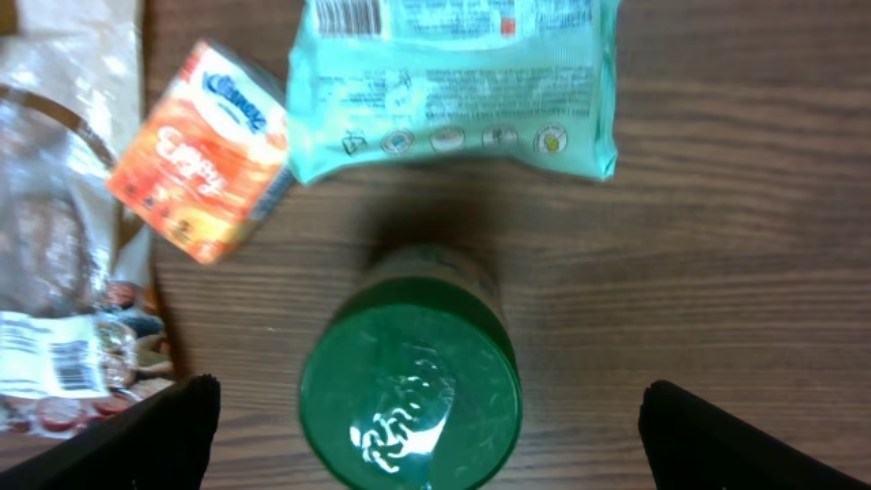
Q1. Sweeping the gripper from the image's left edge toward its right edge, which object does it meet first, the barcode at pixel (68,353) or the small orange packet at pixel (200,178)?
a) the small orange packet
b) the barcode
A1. b

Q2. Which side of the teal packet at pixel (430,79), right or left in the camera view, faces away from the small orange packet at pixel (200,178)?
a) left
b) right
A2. b

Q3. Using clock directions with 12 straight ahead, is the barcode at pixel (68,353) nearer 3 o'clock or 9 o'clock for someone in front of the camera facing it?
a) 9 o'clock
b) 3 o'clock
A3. b

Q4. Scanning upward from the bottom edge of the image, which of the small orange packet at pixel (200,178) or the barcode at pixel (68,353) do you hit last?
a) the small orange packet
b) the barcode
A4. a

